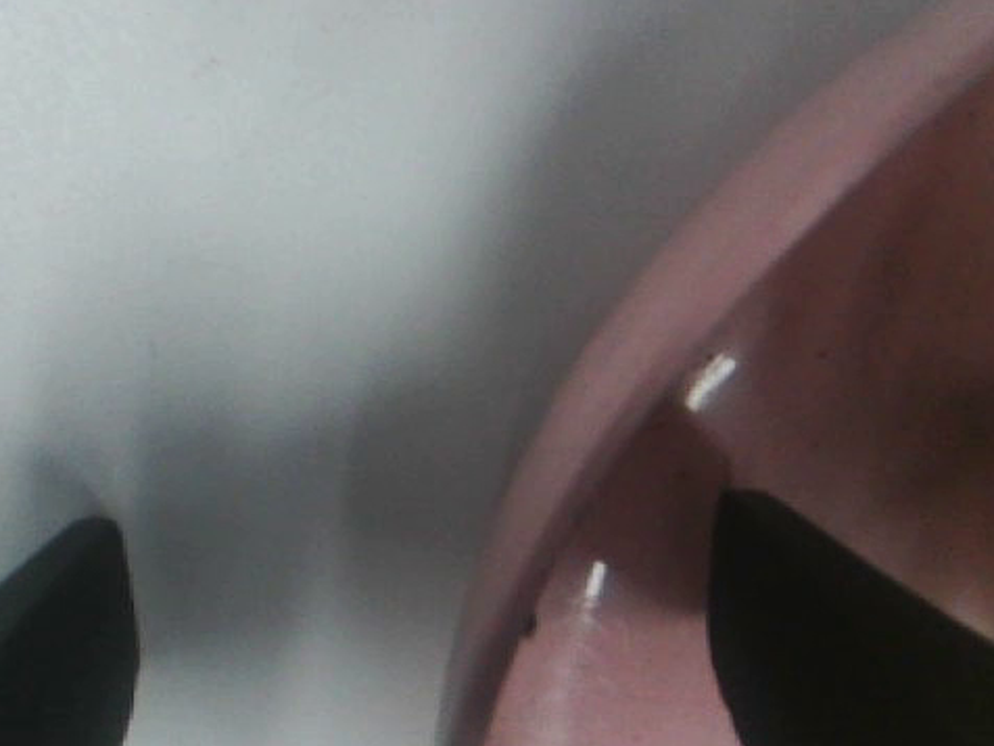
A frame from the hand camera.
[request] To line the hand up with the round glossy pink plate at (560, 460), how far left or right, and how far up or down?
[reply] 1.7 cm to the right, 1.7 cm up
